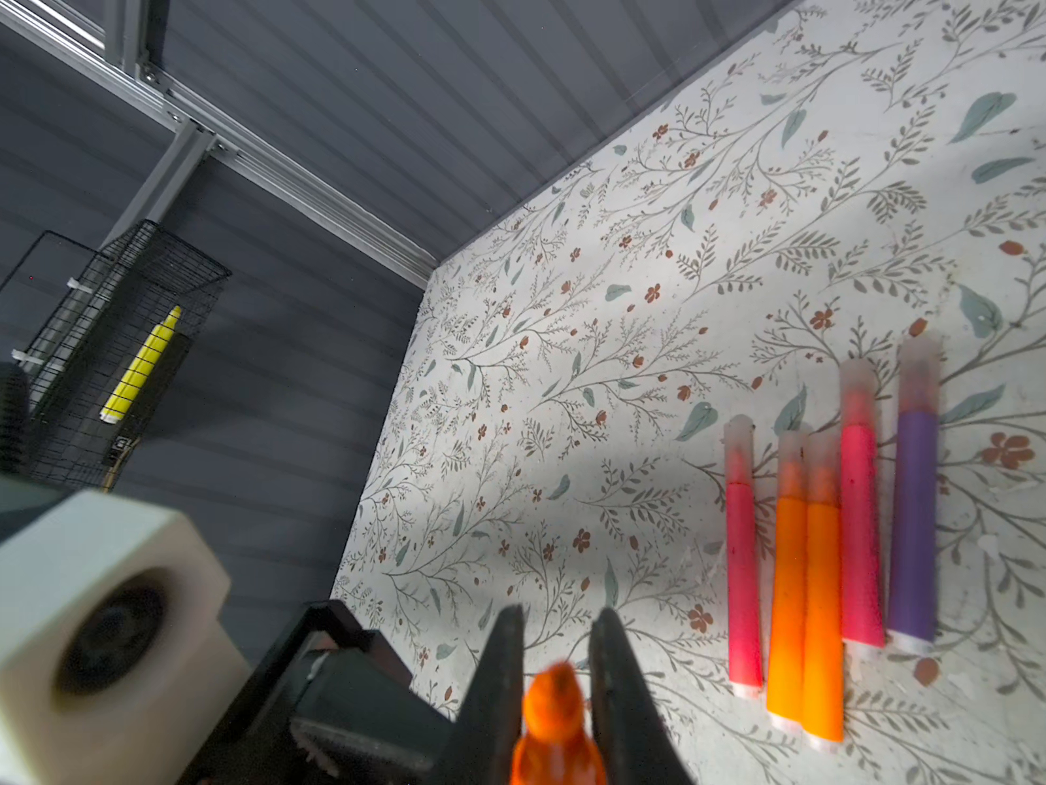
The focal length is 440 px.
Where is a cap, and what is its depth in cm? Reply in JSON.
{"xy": [738, 432], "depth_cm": 27.3}
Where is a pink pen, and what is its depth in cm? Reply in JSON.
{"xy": [860, 541], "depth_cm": 20.2}
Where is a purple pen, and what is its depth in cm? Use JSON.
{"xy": [912, 554], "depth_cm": 18.8}
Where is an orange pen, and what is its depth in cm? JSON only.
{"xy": [826, 649], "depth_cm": 19.7}
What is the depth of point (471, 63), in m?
0.523
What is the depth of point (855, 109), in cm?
30.4
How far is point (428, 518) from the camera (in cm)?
50.2
